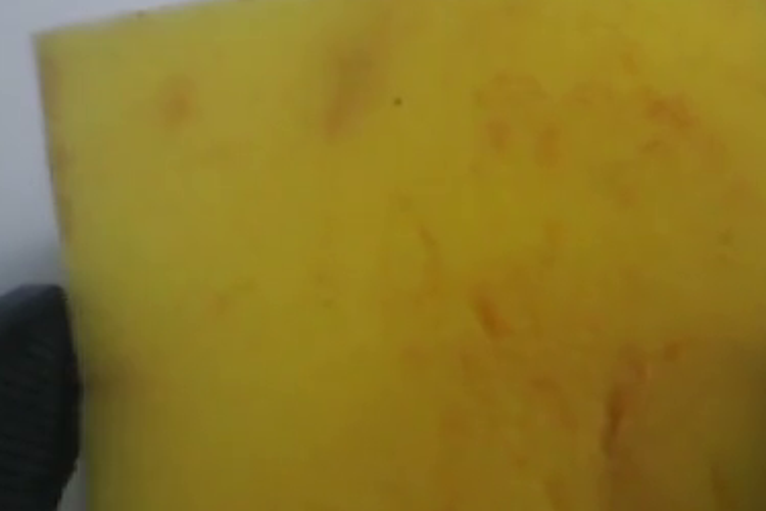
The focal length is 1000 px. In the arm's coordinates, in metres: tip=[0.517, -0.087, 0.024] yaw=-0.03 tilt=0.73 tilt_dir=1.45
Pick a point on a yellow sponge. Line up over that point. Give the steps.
Yellow sponge: pixel (460, 295)
Spot straight below the gripper: (488, 392)
Gap right in the picture ≈ -0.004 m
Gap up in the picture ≈ 0.011 m
Picture right, in the arm's axes = (cos(yaw), sin(yaw)) = (cos(-0.03), sin(-0.03)) = (1.000, -0.030)
Picture up, in the arm's axes = (-sin(yaw), cos(yaw)) = (0.030, 1.000)
Move = gap right * picture right + gap up * picture up = -0.004 * (1.000, -0.030) + 0.011 * (0.030, 1.000) = (-0.004, 0.011) m
Goal = tip + move = (0.517, -0.087) + (-0.004, 0.011) = (0.513, -0.076) m
Length of the move = sqrt((-0.004)^2 + 0.011^2) = 0.012 m
Lined up to begin with (within 0.02 m)? 0.012 < 0.02, so yes
